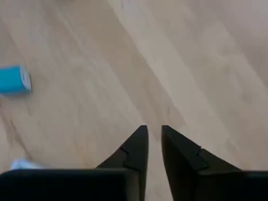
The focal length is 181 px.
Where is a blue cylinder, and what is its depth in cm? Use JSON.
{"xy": [8, 79], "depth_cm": 19.9}
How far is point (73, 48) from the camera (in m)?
0.24
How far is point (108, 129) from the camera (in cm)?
23.1
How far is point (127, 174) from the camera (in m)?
0.04
